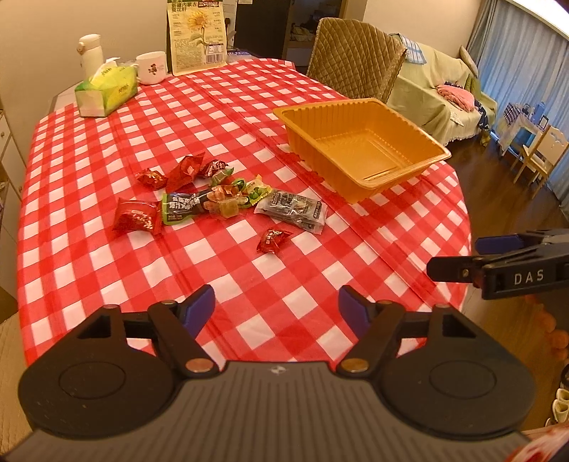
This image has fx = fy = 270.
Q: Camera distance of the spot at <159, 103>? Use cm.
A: 52.4 centimetres.
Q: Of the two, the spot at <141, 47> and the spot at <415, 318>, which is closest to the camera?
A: The spot at <415, 318>.
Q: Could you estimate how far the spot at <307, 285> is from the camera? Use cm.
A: 28.0 centimetres.
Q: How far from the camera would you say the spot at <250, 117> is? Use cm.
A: 50.0 centimetres.
